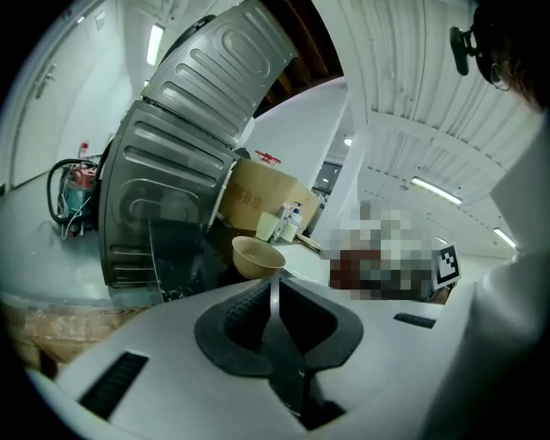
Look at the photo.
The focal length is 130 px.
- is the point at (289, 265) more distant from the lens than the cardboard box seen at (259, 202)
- No
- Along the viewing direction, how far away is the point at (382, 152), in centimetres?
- Approx. 218.9 cm
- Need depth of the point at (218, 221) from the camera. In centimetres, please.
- Approx. 104.7 cm
